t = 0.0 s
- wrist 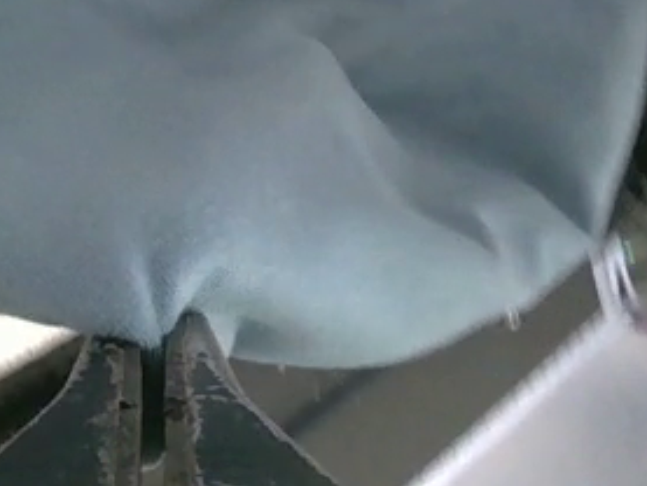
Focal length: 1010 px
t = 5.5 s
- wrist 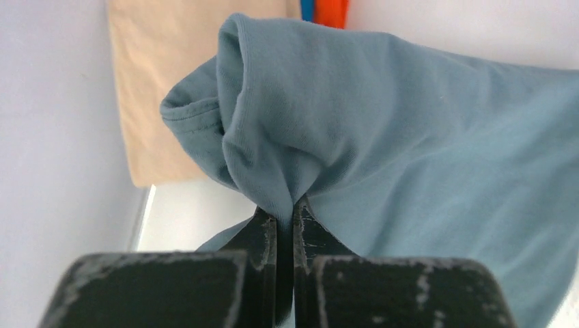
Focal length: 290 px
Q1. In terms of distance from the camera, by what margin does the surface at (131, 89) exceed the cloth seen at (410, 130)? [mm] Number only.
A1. 156

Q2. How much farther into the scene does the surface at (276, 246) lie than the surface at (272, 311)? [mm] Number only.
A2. 25

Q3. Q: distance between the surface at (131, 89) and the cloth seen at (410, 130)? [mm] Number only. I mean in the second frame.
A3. 309

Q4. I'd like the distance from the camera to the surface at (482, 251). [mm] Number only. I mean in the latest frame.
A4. 210

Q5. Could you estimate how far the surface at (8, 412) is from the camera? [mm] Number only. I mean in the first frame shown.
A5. 297

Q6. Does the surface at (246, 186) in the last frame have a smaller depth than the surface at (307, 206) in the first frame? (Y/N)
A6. Y

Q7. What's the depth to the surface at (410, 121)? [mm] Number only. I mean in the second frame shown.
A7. 180

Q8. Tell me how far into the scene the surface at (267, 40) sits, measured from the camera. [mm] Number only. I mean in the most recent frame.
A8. 113

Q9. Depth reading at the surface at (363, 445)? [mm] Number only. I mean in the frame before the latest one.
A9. 404

